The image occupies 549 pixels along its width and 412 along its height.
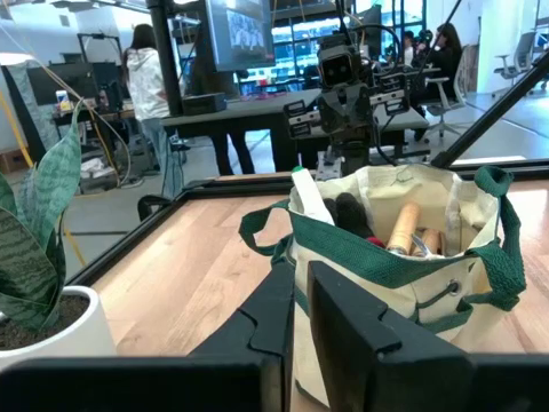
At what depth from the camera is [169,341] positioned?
0.368 meters

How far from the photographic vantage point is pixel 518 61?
509.5 centimetres

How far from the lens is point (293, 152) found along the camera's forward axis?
3.655 ft

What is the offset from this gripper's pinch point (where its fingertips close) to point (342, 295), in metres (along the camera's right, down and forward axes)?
(0.009, -0.001, -0.028)

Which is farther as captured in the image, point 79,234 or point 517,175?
point 79,234

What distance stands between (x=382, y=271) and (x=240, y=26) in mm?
1146

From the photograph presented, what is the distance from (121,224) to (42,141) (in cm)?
257.8

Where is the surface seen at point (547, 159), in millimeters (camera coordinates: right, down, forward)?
(519, -88, 718)

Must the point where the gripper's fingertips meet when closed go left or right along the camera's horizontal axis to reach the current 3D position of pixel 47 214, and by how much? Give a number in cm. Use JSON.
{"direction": "left", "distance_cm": 18.6}

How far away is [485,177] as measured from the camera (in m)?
0.278

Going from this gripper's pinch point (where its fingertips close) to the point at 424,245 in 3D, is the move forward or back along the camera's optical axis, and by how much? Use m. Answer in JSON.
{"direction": "forward", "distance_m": 0.182}

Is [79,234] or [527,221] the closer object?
[527,221]

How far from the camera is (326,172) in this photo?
2.670ft

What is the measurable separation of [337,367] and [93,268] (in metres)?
0.516

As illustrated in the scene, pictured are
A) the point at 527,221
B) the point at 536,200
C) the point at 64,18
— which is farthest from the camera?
the point at 64,18

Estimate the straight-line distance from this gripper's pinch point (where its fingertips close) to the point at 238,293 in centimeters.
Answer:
34.5

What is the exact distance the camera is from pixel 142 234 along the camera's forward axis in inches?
24.95

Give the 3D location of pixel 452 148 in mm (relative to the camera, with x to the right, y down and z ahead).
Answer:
(331, -107, 700)

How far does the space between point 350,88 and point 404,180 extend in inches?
9.25

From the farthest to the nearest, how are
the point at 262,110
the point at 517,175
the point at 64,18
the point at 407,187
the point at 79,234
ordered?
the point at 64,18
the point at 79,234
the point at 262,110
the point at 517,175
the point at 407,187

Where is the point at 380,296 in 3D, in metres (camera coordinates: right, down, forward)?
(0.059, 0.051, 0.207)

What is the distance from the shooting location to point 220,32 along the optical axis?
1.015 m

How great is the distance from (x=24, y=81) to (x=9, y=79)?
176 mm

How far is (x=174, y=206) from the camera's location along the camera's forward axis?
2.470 ft

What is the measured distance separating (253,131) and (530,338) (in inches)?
35.48

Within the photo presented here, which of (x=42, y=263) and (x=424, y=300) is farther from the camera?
(x=42, y=263)

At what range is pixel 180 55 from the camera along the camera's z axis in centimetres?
116.6
